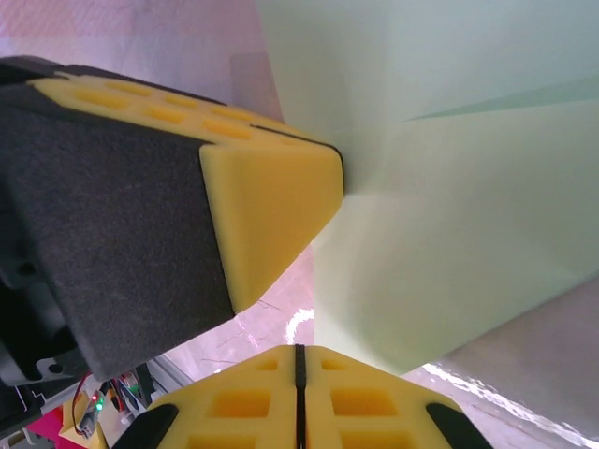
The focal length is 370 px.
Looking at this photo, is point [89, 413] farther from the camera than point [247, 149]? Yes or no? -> Yes
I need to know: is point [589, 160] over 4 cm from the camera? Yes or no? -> Yes
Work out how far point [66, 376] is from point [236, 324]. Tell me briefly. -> Measured in 3D, the distance from point [66, 376] to point [236, 324] is 8.6 cm.
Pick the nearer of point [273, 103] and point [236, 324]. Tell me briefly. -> Depth-wise, of point [273, 103] and point [236, 324], the nearer is point [273, 103].
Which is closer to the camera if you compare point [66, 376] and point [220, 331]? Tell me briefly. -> Looking at point [66, 376] and point [220, 331], what sits nearer the lens is point [66, 376].
